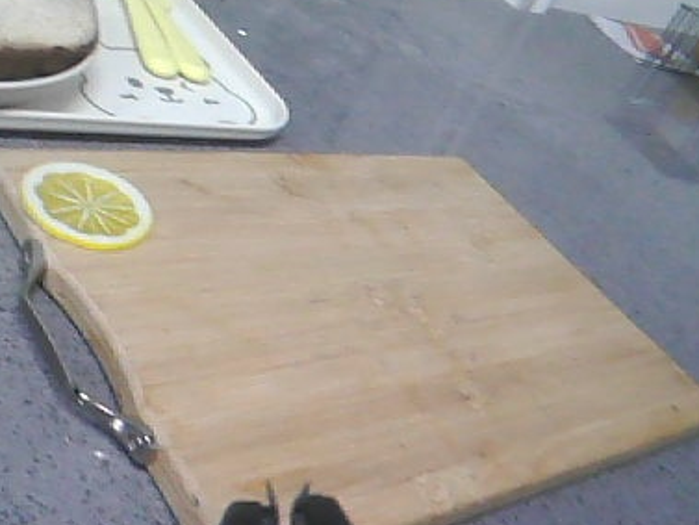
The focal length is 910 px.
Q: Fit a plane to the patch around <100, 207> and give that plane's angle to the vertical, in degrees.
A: 89 degrees
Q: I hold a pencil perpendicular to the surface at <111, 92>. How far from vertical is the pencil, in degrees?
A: 1 degree
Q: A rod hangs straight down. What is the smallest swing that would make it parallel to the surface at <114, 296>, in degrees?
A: 89 degrees
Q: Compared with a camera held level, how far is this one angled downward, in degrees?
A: 30 degrees
